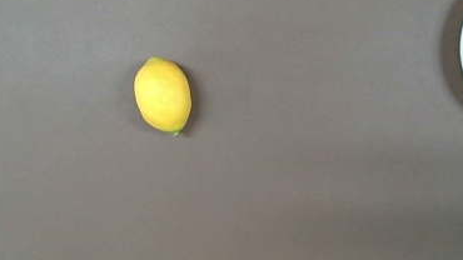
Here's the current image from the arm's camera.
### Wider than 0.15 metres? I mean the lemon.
no

